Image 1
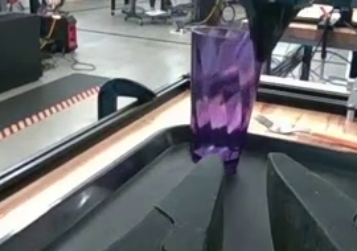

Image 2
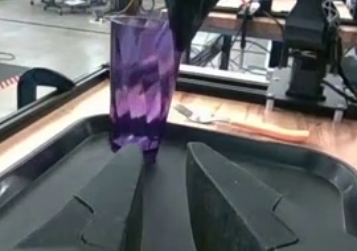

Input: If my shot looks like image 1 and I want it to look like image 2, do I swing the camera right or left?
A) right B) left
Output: A) right
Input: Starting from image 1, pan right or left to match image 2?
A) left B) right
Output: B) right
